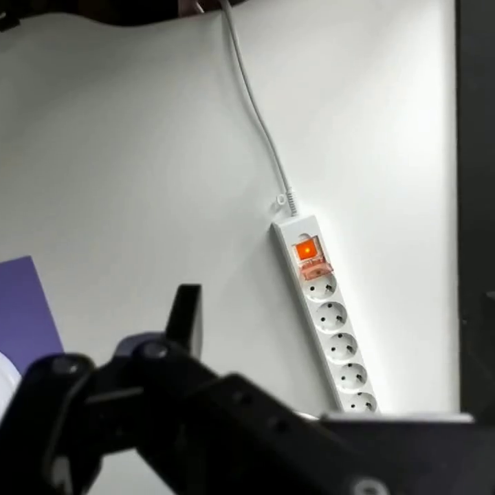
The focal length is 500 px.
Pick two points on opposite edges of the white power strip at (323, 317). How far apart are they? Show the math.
Physical size ≈ 5.3 cm
Edge pixels: (307, 323), (346, 309)
Size in pixels = √((346 - 307)² + (323 - 309)²) = 41 px
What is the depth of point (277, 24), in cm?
55.4
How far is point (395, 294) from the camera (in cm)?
64.3
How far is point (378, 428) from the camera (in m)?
0.09
